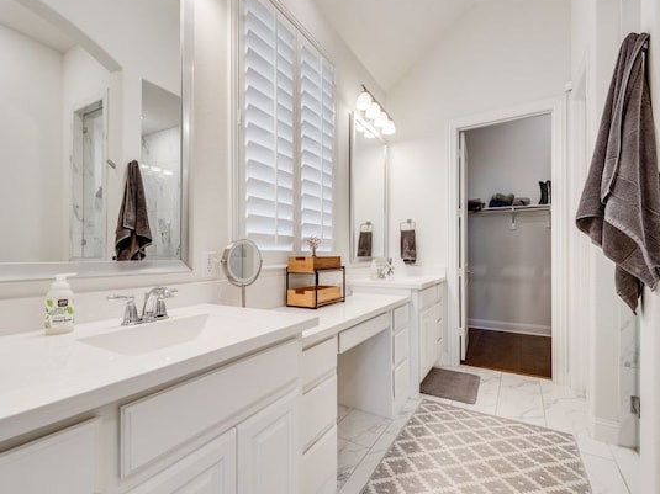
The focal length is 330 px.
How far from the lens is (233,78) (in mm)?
1555

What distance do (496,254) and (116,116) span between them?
4394 millimetres

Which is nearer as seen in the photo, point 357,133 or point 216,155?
point 216,155

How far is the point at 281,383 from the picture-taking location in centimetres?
101

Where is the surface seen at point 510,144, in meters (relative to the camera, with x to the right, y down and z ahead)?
(2.35, -1.33, 4.19)

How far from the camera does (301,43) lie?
80.4 inches

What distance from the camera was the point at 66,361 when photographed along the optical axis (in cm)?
70

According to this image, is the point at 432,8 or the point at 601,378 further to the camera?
the point at 432,8

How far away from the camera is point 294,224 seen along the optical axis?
1.98 m

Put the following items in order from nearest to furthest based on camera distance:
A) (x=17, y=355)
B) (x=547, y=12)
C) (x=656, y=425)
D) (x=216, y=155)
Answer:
(x=17, y=355) → (x=656, y=425) → (x=216, y=155) → (x=547, y=12)

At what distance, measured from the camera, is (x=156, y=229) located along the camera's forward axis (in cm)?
127

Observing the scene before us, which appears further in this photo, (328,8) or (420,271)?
(420,271)

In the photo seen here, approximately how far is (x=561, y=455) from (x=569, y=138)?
2223 millimetres

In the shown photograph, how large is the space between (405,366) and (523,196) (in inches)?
121

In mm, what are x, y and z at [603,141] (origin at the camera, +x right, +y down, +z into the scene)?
(1089, -421, 1274)

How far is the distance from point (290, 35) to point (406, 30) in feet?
4.71

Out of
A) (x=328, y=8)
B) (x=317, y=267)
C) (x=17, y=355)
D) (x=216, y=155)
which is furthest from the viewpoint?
(x=328, y=8)

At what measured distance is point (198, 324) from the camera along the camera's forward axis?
117 cm

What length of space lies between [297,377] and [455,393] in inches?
73.0

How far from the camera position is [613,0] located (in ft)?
5.67

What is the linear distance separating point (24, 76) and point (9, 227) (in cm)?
43

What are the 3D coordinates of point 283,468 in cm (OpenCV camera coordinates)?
(-14, 68, 101)

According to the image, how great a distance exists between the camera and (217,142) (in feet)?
4.93
